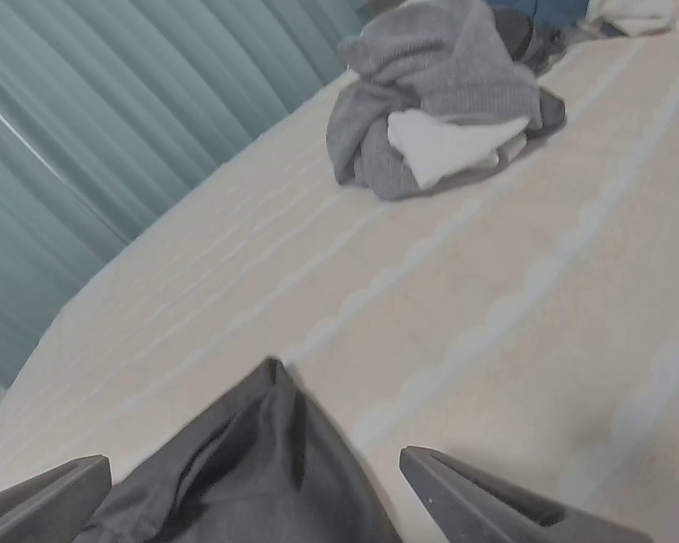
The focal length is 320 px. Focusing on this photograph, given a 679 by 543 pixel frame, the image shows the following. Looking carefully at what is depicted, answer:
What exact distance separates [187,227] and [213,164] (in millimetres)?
798

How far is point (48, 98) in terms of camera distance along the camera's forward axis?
89.3 cm

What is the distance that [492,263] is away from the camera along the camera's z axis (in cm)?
18.5

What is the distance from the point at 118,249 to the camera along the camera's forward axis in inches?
51.39

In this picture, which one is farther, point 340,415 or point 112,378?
point 112,378

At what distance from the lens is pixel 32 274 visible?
1.16m

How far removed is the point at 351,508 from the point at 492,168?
0.25m

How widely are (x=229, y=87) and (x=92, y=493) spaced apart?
1473 millimetres

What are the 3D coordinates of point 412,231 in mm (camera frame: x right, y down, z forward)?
(54, -29, 240)

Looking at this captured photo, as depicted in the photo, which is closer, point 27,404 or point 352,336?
point 352,336

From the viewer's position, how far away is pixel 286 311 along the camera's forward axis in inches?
9.56

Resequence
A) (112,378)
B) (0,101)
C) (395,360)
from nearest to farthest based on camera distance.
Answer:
1. (395,360)
2. (112,378)
3. (0,101)

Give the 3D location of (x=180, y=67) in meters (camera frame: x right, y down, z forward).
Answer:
(-0.600, -0.874, 1.086)

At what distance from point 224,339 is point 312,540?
179 mm

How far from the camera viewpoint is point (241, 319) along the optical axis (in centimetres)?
26.4

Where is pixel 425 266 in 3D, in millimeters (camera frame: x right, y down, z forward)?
(55, -3, 208)

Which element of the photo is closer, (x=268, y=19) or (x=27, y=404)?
(x=27, y=404)

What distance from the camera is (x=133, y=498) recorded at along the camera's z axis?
0.469 feet

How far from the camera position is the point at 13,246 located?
41.70 inches

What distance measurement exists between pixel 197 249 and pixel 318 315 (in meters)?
0.35

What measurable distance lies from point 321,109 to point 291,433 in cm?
81.1

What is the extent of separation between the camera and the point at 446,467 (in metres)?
0.08

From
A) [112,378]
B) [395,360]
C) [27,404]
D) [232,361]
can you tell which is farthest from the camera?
[27,404]
